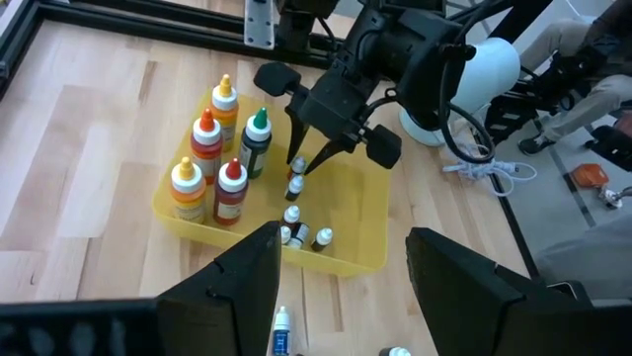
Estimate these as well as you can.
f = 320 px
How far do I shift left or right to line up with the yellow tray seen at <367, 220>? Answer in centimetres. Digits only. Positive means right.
5.6
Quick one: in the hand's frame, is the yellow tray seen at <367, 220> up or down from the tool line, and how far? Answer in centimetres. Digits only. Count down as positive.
14.6
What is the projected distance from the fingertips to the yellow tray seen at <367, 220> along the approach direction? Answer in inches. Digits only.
11.8
